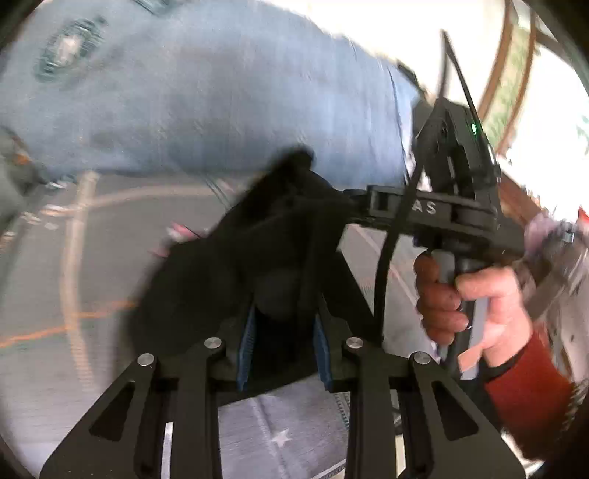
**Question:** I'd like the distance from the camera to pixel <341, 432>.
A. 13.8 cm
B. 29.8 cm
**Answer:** A

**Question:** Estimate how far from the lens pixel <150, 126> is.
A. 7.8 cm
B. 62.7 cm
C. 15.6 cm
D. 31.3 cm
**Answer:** D

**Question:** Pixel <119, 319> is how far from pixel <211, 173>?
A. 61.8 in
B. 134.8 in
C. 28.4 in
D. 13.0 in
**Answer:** D

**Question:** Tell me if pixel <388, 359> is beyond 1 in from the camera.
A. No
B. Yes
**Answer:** B

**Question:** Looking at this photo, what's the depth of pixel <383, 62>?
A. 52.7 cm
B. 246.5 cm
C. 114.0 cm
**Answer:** A

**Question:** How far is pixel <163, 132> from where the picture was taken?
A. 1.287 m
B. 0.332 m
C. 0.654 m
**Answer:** B

